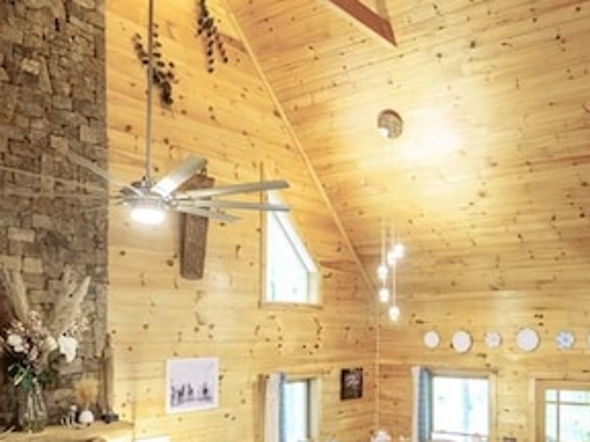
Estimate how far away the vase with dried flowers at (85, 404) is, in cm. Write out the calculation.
Endpoints: (86, 377), (86, 425)
Actual size ≈ 39.3 cm
Size in pixels = 425 - 377 = 48 px
Focal length ≈ 620 px
Depth = focal length × actual size / size in pixels = 620 × 39.3 / 48 = 507.6 cm
